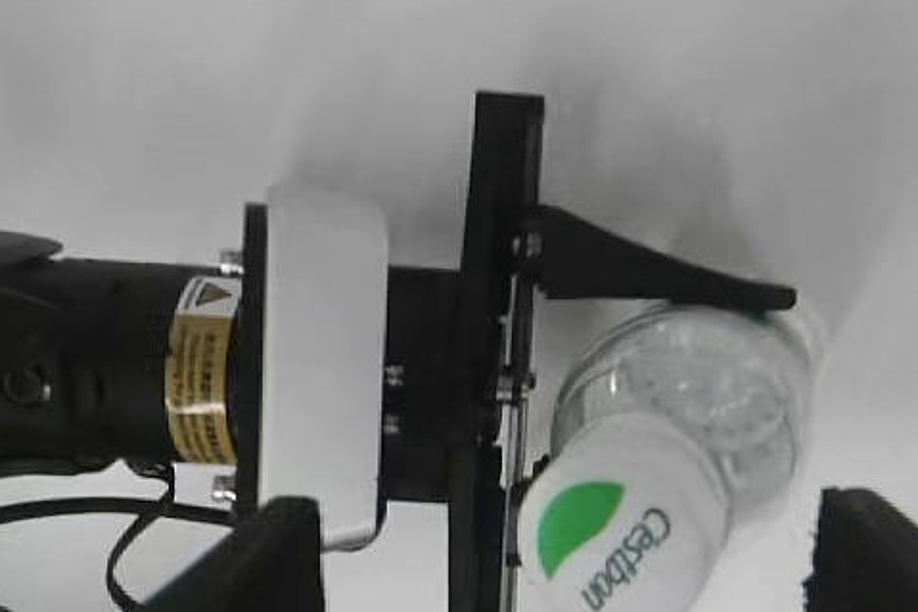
[request] From the camera, how far is the white cap at (623, 520) (mm)? Digits only.
[reply] 148
[request] Determine whether the white cap at (623, 520) is narrower than 18 millimetres. True or false?
[reply] False.
